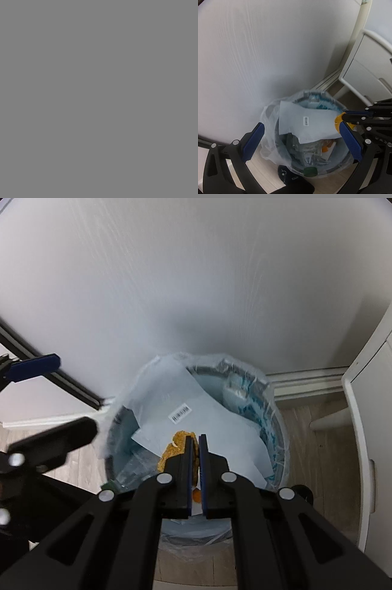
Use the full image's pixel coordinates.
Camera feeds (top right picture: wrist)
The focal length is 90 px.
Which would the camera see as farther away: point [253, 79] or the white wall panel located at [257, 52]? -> Point [253, 79].
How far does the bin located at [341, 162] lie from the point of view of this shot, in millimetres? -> Roughly 184 mm.
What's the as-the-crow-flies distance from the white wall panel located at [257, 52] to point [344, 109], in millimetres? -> ~296 mm
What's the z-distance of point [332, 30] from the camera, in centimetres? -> Roughly 28.0 cm from the viewpoint.
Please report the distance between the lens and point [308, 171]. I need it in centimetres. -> 16.2 cm.
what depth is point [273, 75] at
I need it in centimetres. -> It's 27.7 cm away.
